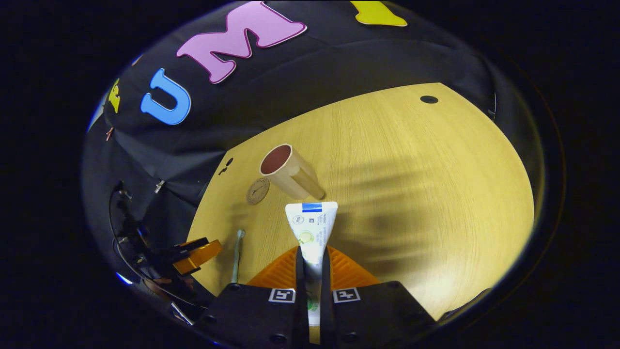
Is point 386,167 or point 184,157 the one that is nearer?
point 386,167

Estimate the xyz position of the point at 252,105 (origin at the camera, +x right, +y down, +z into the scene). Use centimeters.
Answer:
(-22.0, -31.0, 49.4)

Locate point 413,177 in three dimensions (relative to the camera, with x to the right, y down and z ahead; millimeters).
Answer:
(162, -3, 206)

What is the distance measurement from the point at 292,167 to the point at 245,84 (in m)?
0.414

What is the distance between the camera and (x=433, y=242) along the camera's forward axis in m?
0.136

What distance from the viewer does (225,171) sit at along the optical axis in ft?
2.166

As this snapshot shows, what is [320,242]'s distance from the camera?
12.1cm

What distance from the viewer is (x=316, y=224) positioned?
125mm

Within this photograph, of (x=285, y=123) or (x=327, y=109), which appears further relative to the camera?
(x=285, y=123)

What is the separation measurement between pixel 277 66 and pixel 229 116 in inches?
12.41

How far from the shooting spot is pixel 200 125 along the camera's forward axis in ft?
1.815

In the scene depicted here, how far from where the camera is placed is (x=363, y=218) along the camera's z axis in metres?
0.215

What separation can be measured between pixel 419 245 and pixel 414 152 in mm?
177

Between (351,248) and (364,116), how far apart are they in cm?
35.0

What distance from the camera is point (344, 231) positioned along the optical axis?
21.7 cm

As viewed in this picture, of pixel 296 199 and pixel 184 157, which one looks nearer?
pixel 296 199

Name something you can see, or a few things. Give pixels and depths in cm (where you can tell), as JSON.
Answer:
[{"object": "cup", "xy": [287, 172]}, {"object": "toothbrush", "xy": [236, 256], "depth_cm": 28.9}, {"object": "desktop", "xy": [411, 169], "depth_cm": 21.5}, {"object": "white toothpaste tube", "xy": [311, 228], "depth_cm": 12.4}]

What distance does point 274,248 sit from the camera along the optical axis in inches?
10.34
